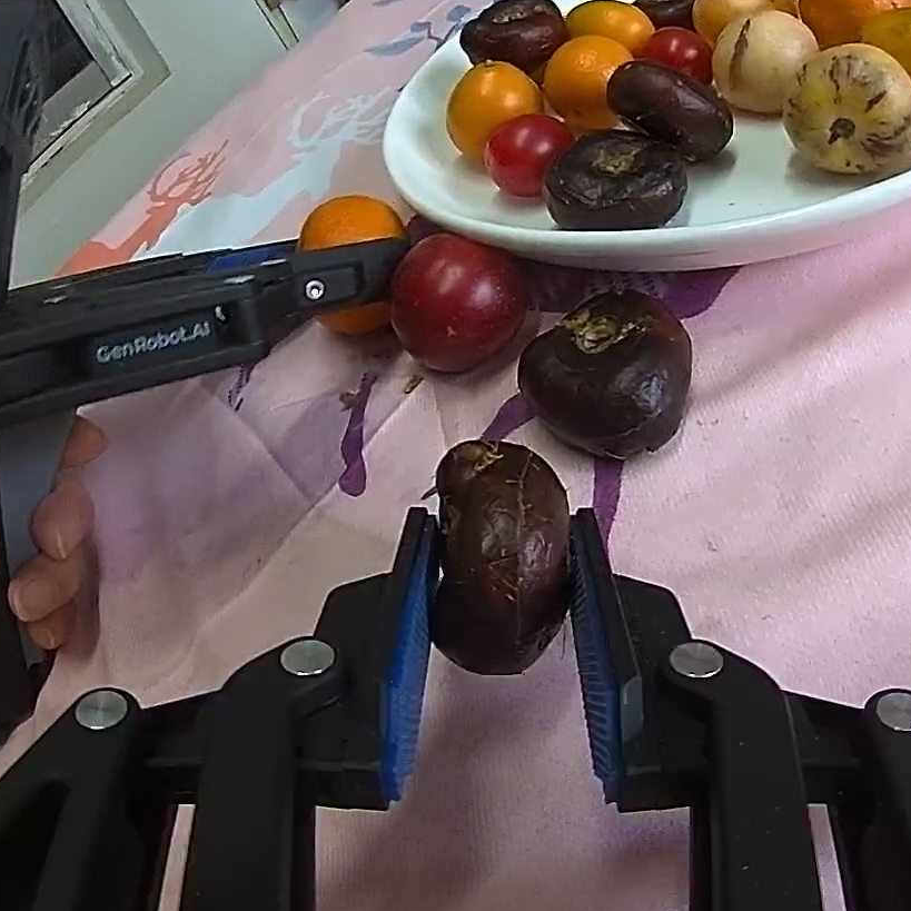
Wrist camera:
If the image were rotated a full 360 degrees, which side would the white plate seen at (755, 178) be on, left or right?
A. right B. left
A

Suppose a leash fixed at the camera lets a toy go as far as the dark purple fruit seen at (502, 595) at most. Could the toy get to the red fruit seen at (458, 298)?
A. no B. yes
A

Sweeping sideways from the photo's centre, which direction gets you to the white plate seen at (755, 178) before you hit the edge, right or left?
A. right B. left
A

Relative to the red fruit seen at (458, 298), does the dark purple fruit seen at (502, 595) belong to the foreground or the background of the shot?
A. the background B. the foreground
B

